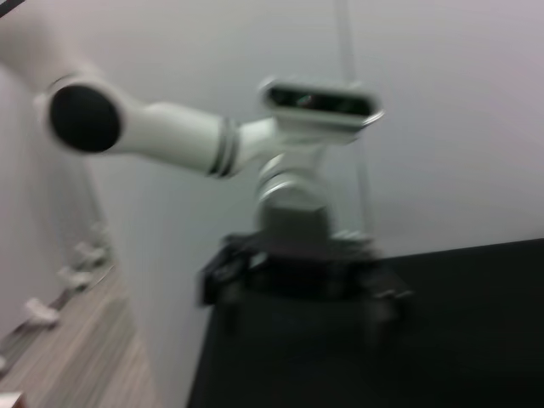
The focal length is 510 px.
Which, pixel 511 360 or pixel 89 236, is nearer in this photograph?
pixel 511 360

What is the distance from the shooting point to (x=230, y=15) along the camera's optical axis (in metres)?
0.74

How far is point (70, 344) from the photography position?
1.97 m

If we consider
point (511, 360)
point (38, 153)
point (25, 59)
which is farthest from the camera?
point (38, 153)

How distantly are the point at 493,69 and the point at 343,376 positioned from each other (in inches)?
19.95

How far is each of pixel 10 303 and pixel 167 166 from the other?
1.74m

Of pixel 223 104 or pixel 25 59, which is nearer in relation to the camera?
pixel 25 59

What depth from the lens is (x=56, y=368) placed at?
1.84 meters

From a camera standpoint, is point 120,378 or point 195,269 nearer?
point 195,269

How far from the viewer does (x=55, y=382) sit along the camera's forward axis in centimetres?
176.4

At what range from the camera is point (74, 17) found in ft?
2.39

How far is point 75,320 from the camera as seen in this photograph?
7.003 ft

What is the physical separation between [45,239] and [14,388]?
817mm

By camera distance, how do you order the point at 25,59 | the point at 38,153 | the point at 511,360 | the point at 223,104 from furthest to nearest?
the point at 38,153
the point at 223,104
the point at 511,360
the point at 25,59

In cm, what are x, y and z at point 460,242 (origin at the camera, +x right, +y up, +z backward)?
(29.1, -6.0, -82.7)

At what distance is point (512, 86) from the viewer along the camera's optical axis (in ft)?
2.56

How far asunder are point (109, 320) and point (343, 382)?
172.5cm

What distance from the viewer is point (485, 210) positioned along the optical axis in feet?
2.69

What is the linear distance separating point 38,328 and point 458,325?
1.93 metres

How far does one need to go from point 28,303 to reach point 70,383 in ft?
2.07

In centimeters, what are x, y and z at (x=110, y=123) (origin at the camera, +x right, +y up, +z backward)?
(-14.3, 7.0, -44.5)

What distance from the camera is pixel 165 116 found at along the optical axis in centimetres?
47.7

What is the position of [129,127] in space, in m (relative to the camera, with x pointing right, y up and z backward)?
(-0.131, 0.069, -0.456)
